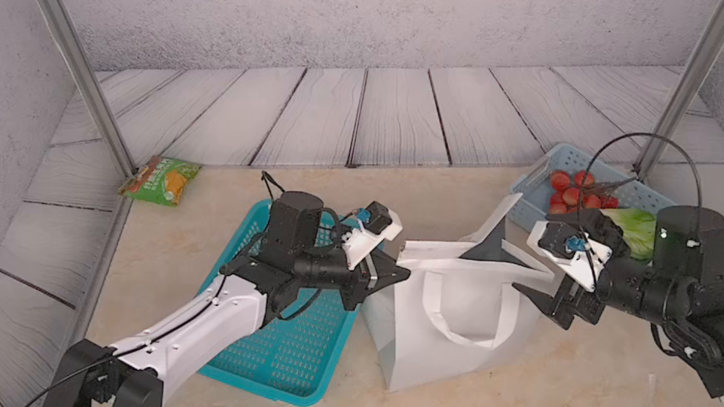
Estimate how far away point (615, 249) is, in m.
0.619
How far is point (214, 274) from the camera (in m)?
0.929
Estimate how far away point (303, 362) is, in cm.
93.9
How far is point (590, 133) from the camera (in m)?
1.208
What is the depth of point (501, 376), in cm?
92.3
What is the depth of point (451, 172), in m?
1.234
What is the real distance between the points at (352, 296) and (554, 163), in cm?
66.9
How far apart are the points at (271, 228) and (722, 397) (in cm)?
49.3
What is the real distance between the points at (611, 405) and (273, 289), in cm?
61.9
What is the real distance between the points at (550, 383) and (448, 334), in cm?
28.3
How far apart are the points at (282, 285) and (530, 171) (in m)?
0.669
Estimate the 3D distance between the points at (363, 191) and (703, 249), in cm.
78.2
